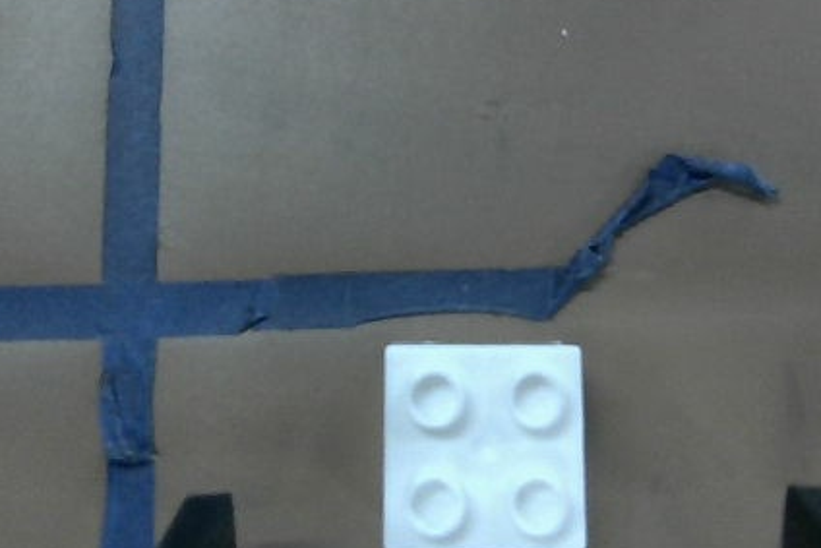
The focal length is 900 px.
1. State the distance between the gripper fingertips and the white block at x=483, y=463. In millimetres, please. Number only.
24
